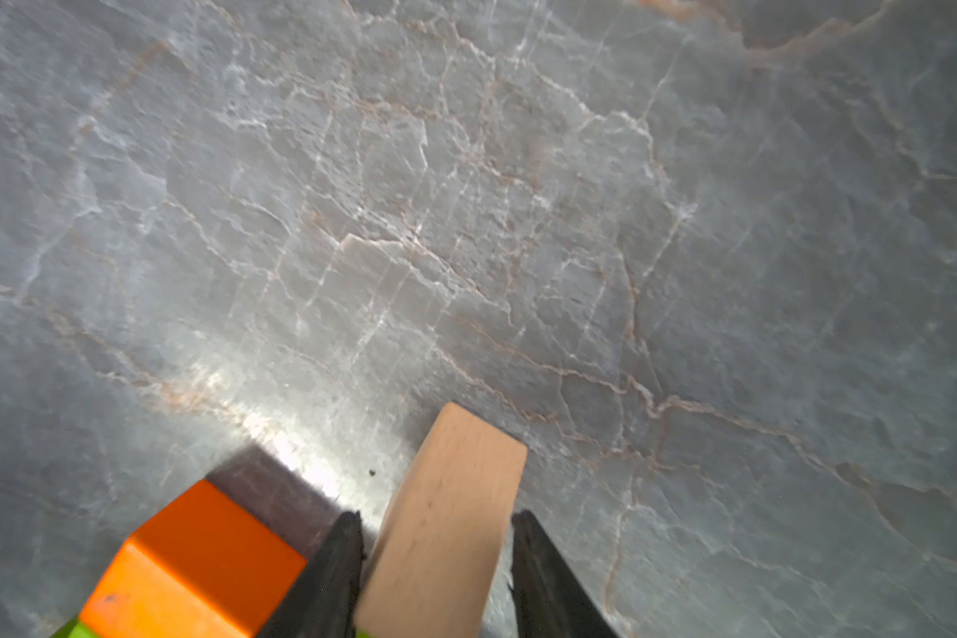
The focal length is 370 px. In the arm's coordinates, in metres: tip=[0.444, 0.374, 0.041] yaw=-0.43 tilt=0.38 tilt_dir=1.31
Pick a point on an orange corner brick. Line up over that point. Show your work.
Orange corner brick: pixel (196, 565)
Spot straight below the gripper: (438, 485)
Error right in the image ~ -0.065 m
Error up in the image ~ -0.012 m
Image right, in the arm's axes = (cos(yaw), sin(yaw)) = (cos(-0.43), sin(-0.43)) = (0.909, -0.417)
Image up, in the arm's axes = (-sin(yaw), cos(yaw)) = (0.417, 0.909)
Move = error right * image right + error up * image up = -0.065 * (0.909, -0.417) + (-0.012) * (0.417, 0.909) = (-0.064, 0.016) m
Goal = tip + move = (0.444, 0.374) + (-0.064, 0.016) = (0.380, 0.390) m
Distance to move = sqrt((-0.064)**2 + 0.016**2) = 0.066 m
Lined up before the move (within 0.02 m)? 0.066 >= 0.02, so no
